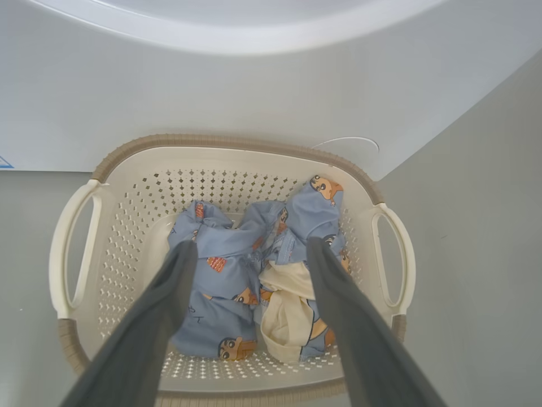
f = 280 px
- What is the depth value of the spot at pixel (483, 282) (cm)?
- About 47.2 cm from the camera.
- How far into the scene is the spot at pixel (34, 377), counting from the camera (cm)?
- I'd say 27.1 cm.
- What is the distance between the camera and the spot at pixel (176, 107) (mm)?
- Estimated at 251 mm.
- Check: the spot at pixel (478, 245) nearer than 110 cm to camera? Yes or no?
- Yes
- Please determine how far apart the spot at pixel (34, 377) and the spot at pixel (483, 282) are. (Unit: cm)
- ~63.4 cm
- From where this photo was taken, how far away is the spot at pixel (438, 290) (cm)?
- The spot at pixel (438, 290) sits about 44.1 cm away.
